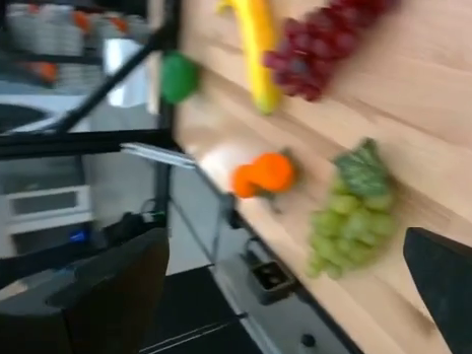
To be in line with the banana, the fingertips should slide 9 mm to the left.
Projected onto the approach axis, the distance from the fingertips to the banana comes to 312 mm.
As shown by the wrist cam, the gripper reaches the banana in aim by moving up.
